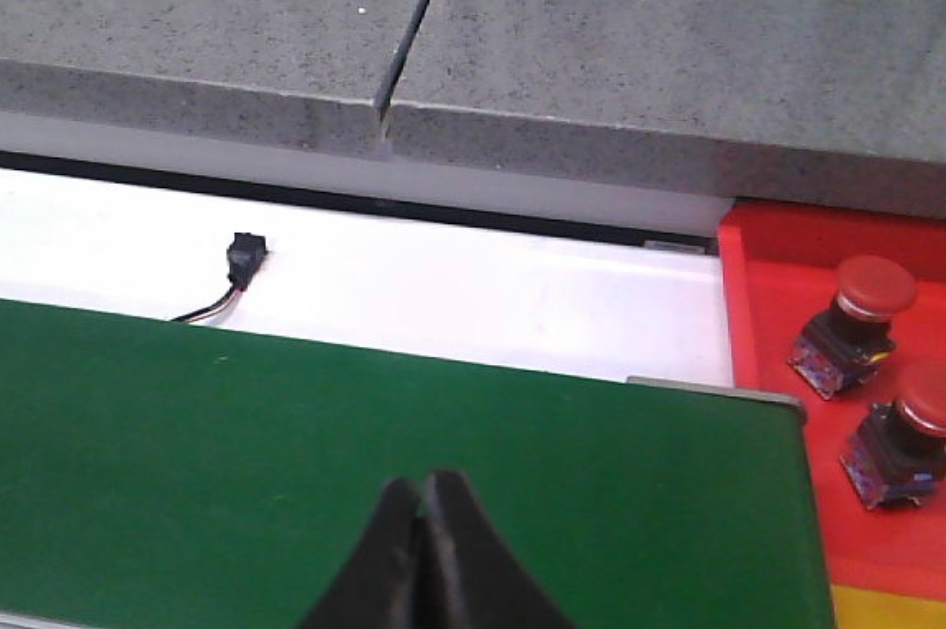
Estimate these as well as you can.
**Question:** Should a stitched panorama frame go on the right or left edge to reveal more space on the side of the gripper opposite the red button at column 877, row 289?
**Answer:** Left.

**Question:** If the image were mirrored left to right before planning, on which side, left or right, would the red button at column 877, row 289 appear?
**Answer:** Left.

